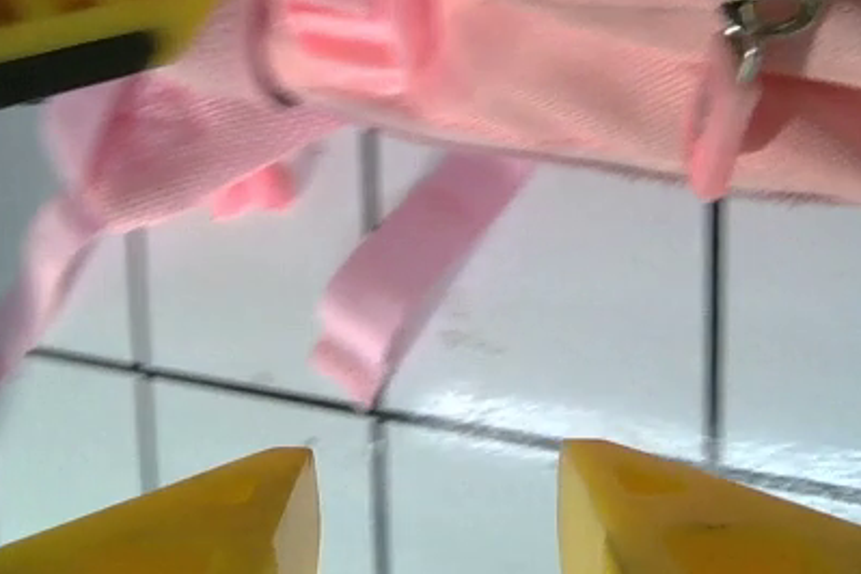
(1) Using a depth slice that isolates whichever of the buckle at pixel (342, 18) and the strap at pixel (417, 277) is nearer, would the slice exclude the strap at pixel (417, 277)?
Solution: yes
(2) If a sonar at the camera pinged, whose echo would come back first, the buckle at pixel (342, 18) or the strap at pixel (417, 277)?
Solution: the buckle
